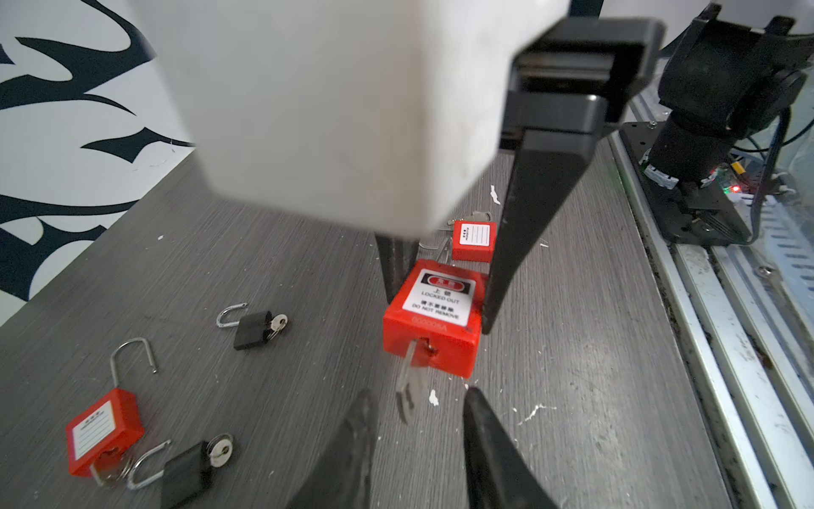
Quick one, camera's view: which side of the lock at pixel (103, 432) is closer to the gripper, right or left?
A) left
B) right
B) right
Of the lock and the red padlock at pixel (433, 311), how many sit further left in the photo than the red padlock: none or one?
A) none
B) one
B) one
If a second camera were placed far out along the first camera's view direction, facing back at it, which object would it see as closer, the red padlock or the lock?
A) the red padlock
B) the lock
B) the lock
